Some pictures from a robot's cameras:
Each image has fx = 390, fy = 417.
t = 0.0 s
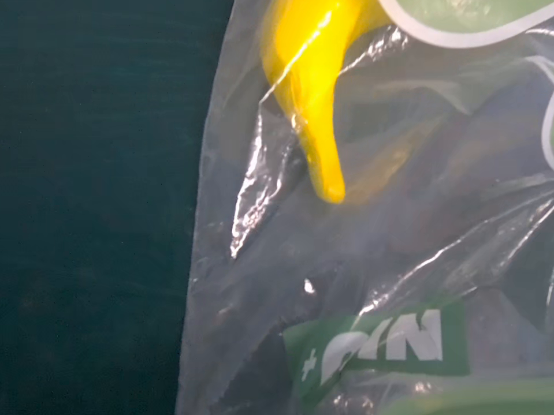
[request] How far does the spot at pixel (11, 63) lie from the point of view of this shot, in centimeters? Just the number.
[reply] 13.9
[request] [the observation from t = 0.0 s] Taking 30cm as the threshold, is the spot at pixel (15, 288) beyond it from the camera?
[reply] No
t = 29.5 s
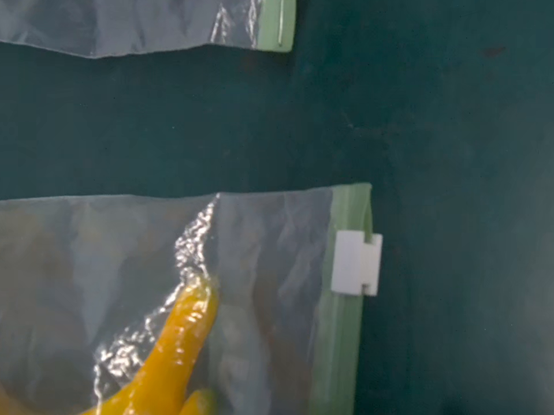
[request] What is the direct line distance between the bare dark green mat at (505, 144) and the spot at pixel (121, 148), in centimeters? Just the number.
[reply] 13.7
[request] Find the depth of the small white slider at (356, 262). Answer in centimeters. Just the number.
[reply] 11.4
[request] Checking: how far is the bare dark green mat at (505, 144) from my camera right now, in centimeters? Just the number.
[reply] 9.9
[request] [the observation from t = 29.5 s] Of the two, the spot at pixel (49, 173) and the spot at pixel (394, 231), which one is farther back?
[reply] spot at pixel (49, 173)
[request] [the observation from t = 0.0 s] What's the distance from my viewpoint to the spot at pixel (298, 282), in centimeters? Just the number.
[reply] 13.7
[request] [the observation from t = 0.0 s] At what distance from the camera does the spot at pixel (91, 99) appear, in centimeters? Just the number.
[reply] 14.1
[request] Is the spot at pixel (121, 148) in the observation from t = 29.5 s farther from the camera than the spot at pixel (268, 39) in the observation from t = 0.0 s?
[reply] Yes
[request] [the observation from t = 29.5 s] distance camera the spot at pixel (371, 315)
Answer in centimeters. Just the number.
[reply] 11.2
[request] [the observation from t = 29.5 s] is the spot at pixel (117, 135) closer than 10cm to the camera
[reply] No
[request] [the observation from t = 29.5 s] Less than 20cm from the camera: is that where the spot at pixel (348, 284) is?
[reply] Yes
